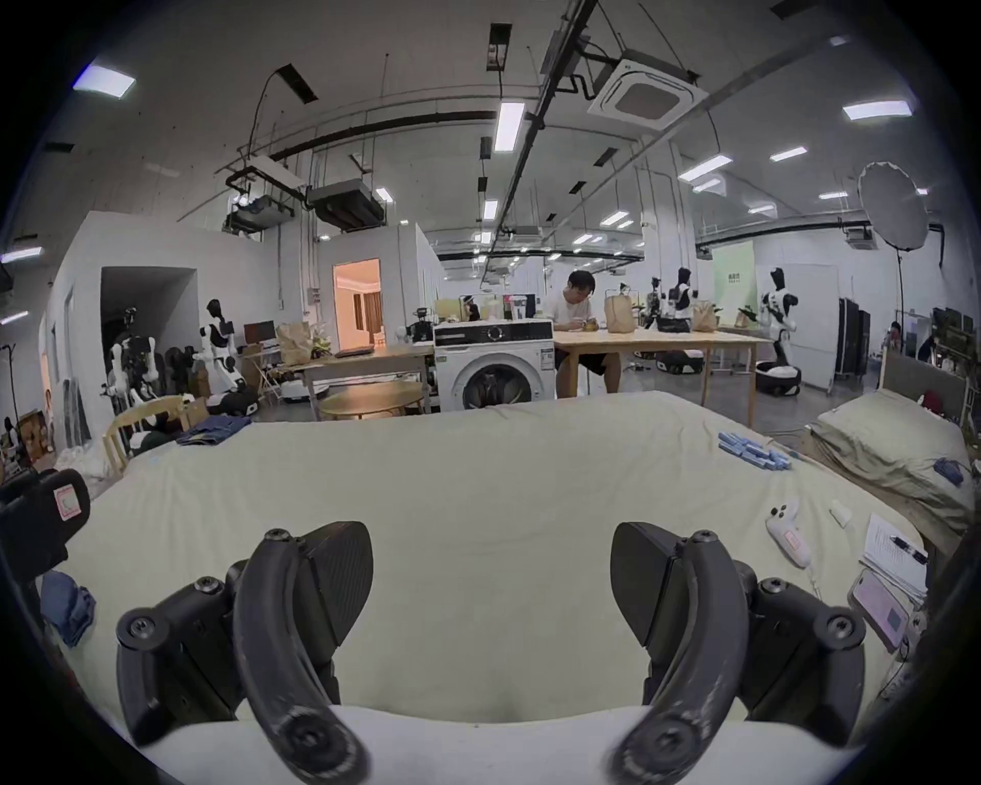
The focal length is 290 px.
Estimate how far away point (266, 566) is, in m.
0.06
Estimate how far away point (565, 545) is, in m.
0.36
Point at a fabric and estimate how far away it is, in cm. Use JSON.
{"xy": [492, 617], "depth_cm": 25.8}
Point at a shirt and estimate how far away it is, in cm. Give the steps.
Position in the image: (560, 312)
Endpoints: (548, 305), (591, 315)
Size in pixels = sqrt((591 - 548)^2 + (315 - 305)^2) = 44 px
True size ≈ 34.4 cm
Depth = focal length * true size / size in pixels = 290 * 34.4 / 44 = 226.7 cm
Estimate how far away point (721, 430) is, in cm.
64.2
